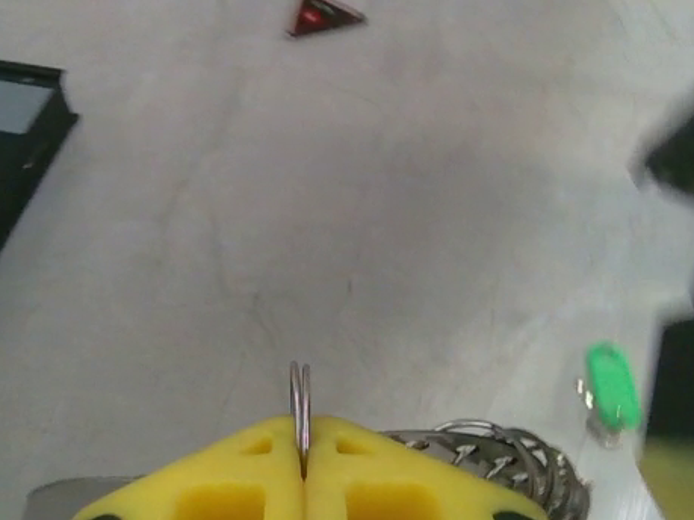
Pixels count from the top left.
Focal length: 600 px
**What's the depth to the green key at pixel 611,384 (millimetres)? A rough figure will do. Write numbers in words.**
Three hundred thirty millimetres.

**From the camera, how far is pixel 531,265 (millimetres)? A rough figure will do. Write numbers in words.**
Three hundred seventy-two millimetres.

**How far back from the lens is pixel 613,375 (millimetres)? A rough figure will do. Write numbers in words.**
Three hundred thirty-three millimetres.

**Where along the depth axis is pixel 390,281, counting from the camera (millimetres)? A rough figure will do. Write numbers in words.**
Three hundred fifty-five millimetres.

**Of pixel 266,446 and pixel 105,230, which is a longer way from the camera?**
Pixel 105,230.

**please estimate depth for pixel 401,422
(Unit: millimetres) A rough figure will do. Write numbers in words.**
Three hundred ten millimetres.

